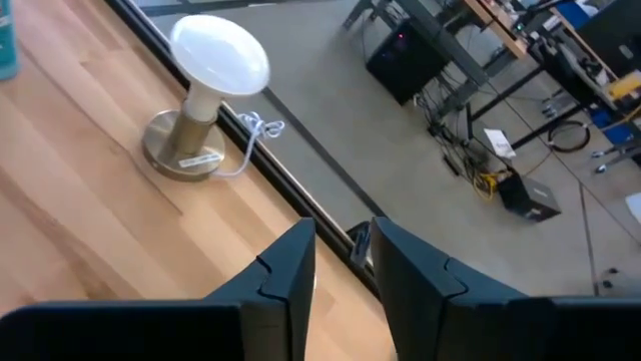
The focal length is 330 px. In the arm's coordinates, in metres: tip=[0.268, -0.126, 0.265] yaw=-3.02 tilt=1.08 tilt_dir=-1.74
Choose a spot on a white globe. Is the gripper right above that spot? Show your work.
White globe: pixel (215, 60)
Spot straight below the gripper: (186, 354)
Error right in the picture ≈ -0.057 m (measured parallel to the ground, though from here the point appears right of the landing spot)
Error up in the picture ≈ 0.204 m
Picture right, in the arm's axes = (cos(yaw), sin(yaw)) = (cos(-3.02), sin(-3.02)) = (-0.993, -0.121)
Picture up, in the arm's axes = (-sin(yaw), cos(yaw)) = (0.121, -0.993)
Move = error right × picture right + error up × picture up = -0.057 × (-0.993, -0.121) + 0.204 × (0.121, -0.993) = (0.081, -0.196) m
Goal = tip + move = (0.268, -0.126) + (0.081, -0.196) = (0.349, -0.322) m
Length of the move = √(0.081² + (-0.196)²) = 0.212 m
Lined up (within 0.02 m)? 0.212 ≥ 0.02, so no
